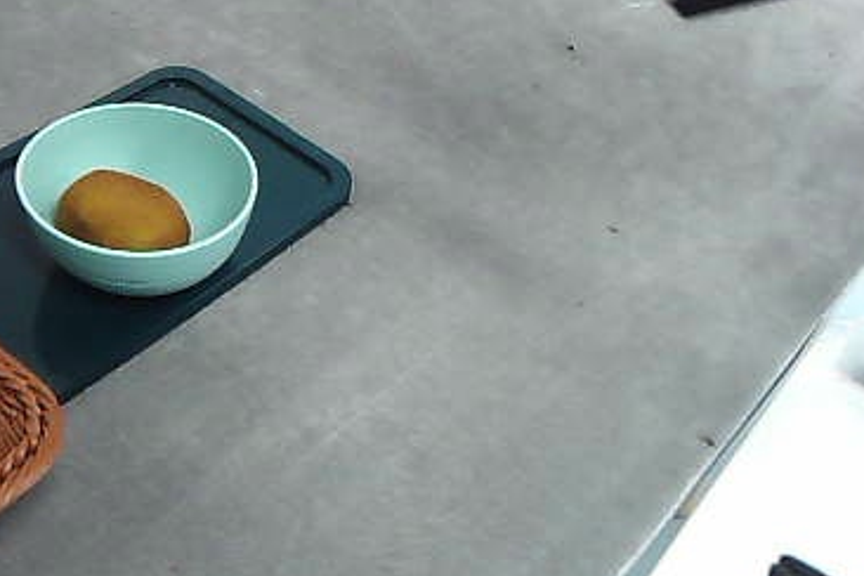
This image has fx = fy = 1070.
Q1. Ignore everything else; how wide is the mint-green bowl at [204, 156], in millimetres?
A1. It's about 118 mm across.

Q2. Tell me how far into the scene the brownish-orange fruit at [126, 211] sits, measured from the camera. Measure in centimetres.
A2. About 54.3 cm.

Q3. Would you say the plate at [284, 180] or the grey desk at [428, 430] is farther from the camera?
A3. The plate, I'd say.

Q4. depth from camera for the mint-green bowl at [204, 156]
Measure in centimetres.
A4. Roughly 59.6 cm.

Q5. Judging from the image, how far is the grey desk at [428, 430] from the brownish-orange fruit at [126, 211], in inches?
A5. Looks like 7.4 in.

